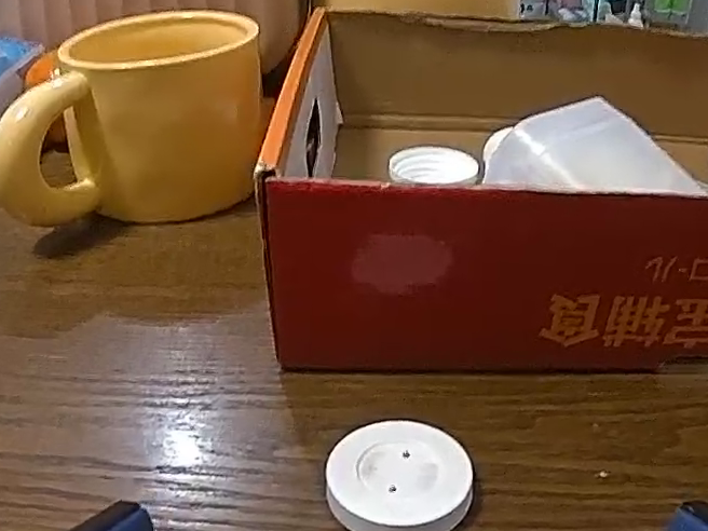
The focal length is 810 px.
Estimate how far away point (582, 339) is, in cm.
26.1
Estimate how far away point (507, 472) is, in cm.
23.2
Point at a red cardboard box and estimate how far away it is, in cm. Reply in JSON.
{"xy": [382, 275], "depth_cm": 24.5}
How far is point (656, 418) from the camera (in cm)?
25.4
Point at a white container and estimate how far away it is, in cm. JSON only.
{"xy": [586, 144], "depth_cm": 28.1}
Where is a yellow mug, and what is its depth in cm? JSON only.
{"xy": [160, 95], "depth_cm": 31.7}
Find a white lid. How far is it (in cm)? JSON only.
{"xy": [400, 479], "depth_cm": 21.6}
